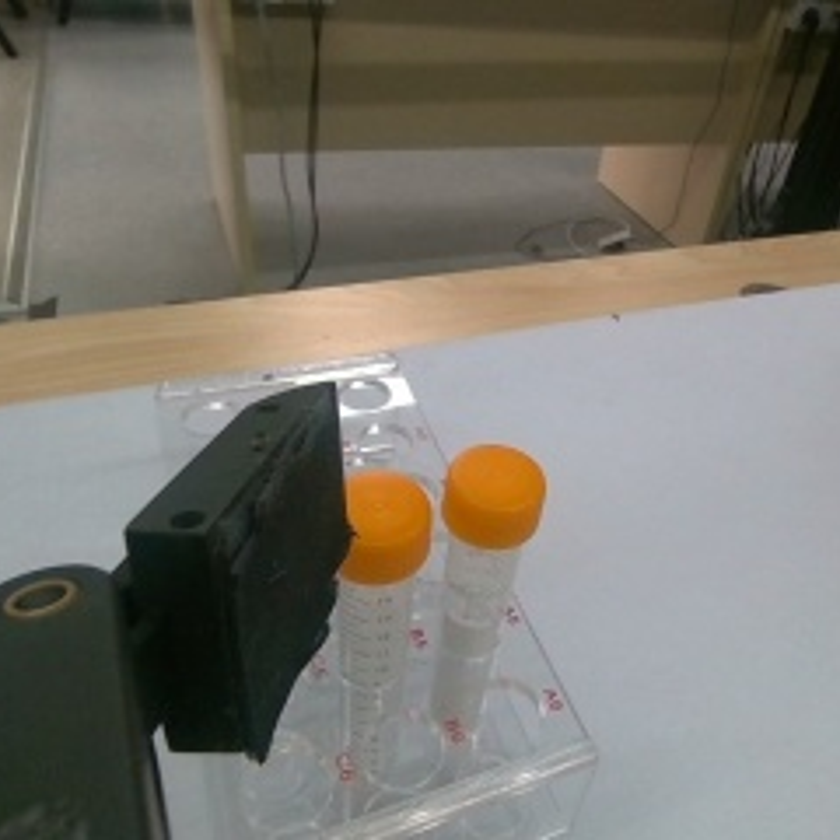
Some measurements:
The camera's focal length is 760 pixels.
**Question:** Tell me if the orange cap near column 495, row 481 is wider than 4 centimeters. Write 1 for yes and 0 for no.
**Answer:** 0

